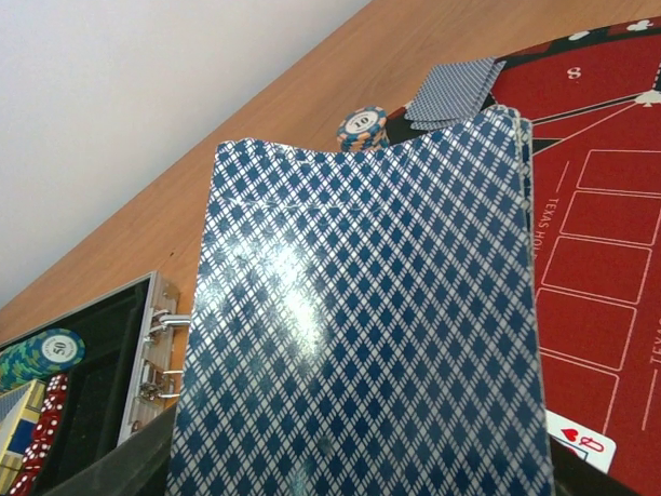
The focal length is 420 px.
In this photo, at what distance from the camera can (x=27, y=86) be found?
456 millimetres

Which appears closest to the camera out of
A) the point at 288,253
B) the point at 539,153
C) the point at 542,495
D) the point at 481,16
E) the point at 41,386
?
the point at 542,495

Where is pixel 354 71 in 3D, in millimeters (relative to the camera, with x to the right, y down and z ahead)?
(29, -209, 502)

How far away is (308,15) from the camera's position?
1.965ft

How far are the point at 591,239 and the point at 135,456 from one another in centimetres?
25.3

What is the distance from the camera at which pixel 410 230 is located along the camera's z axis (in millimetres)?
72

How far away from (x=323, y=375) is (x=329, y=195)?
0.106ft

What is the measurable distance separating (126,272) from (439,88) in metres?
0.363

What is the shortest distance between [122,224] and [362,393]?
527mm

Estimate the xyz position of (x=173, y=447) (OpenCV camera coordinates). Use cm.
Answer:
(-2.4, 3.0, 6.3)

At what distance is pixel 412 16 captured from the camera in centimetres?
52.9

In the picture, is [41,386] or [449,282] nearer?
[449,282]

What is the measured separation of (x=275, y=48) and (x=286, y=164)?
57.8 cm

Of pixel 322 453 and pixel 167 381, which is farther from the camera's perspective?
pixel 167 381

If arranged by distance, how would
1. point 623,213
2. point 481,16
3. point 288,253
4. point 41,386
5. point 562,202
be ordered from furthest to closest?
point 481,16
point 41,386
point 562,202
point 623,213
point 288,253

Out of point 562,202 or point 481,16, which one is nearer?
point 562,202

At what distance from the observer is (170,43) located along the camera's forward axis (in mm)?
516

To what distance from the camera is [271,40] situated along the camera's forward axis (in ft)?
1.921

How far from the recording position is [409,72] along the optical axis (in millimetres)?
445

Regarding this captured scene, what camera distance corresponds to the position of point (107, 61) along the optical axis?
0.487 metres

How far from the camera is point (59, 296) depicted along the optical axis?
475 mm

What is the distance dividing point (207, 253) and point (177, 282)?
0.339m

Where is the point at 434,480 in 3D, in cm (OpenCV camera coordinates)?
(1.4, 3.2, 5.7)
